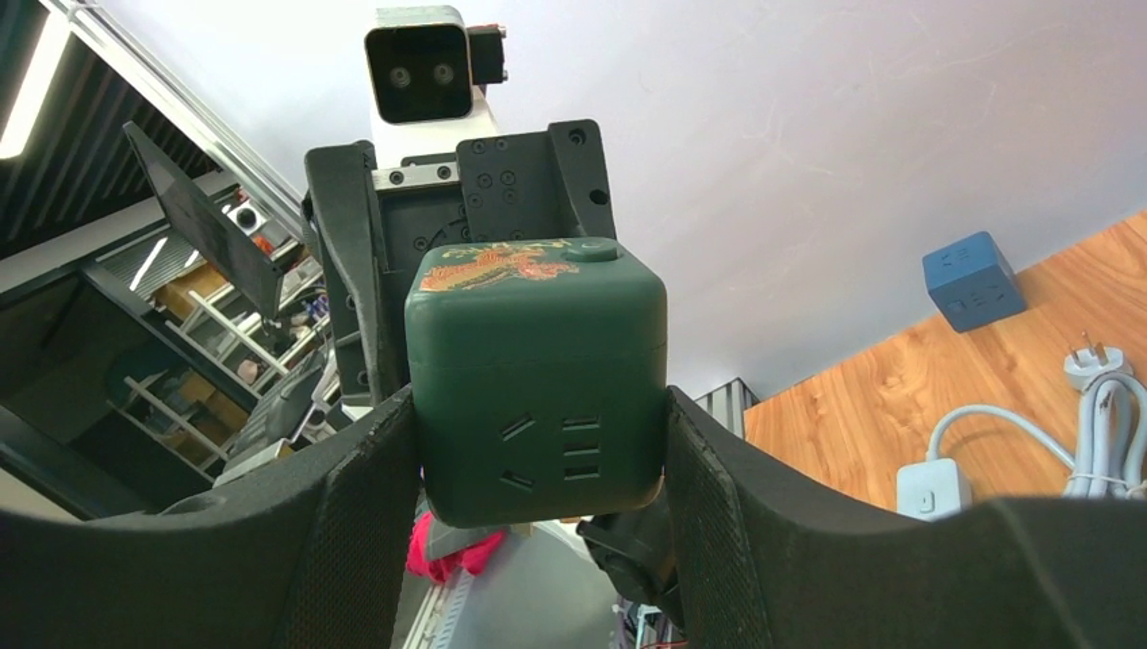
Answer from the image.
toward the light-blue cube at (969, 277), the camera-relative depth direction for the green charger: farther
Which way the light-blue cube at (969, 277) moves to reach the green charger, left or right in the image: left.
